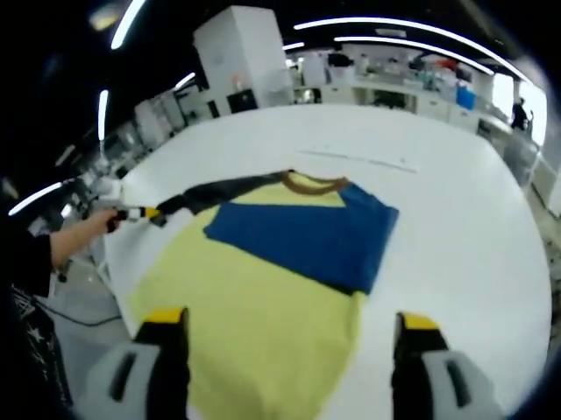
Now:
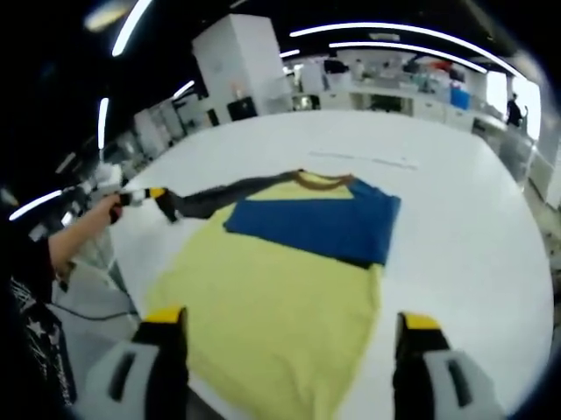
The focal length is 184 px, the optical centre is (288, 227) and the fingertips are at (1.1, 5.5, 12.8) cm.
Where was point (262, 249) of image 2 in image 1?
[239, 261]
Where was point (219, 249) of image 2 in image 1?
[197, 257]
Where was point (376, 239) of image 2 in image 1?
[364, 259]
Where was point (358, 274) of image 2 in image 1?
[339, 300]
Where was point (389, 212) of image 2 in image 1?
[383, 226]
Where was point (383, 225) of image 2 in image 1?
[374, 242]
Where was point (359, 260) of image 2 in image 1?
[342, 284]
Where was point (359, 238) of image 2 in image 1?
[345, 257]
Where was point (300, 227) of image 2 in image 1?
[281, 238]
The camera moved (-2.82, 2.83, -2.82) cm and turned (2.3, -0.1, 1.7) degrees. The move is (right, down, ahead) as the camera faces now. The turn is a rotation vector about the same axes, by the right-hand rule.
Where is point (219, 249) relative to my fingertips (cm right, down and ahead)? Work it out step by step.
Same point in image 1: (197, 257)
Lens distortion: too large to triangulate
Estimated depth ≈ 30.8 cm
Right of the camera ≈ -12.1 cm
Down from the camera ≈ 3.9 cm
From the fingertips = (right, down, depth) - fingertips = (-12.1, 3.9, 30.8) - (1.1, 5.5, 12.8) = (-13.2, -1.6, 18.0) cm
Is that point where the fingertips would close? no
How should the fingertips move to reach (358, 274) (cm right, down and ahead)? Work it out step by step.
Same point in image 1: (339, 300)
Lens distortion: small
Corrected for the turn = (339, 300) rotated by (-2.3, 0.1, -1.7) degrees = (343, 307)
Parallax in y = 307 - 274 = 33 px
Pixels from centre = 307 - 227 = 80 px
Depth = (focal length × move down - pixels from centre × move ahead) / parallax = (184 × 2.83 - 80 × (-2.82)) / 33 = (520.72 - (-225.6)) / 33 = 746.32 / 33 = 22.6 cm
Right of the camera ≈ 9.3 cm
Down from the camera ≈ 6.2 cm
From the fingertips = (right, down, depth) - fingertips = (9.3, 6.2, 22.6) - (1.1, 5.5, 12.8) = (8.2, 0.7, 9.8) cm
Is that point where the fingertips would close? no
